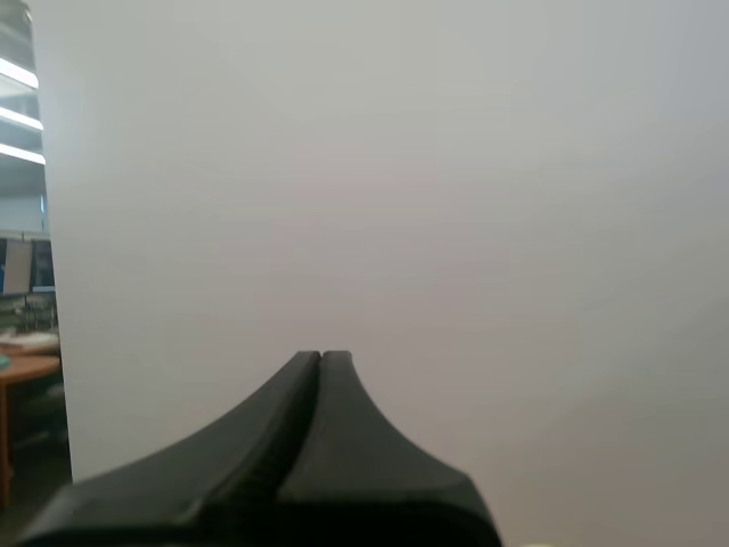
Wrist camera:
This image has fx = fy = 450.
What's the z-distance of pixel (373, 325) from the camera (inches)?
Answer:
19.5in
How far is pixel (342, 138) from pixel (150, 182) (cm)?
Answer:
23.7cm
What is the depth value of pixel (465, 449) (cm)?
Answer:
48.5cm
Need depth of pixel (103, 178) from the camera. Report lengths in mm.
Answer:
533mm
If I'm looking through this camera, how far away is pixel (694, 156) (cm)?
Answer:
44.1cm
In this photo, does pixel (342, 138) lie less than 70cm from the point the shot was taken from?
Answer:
yes
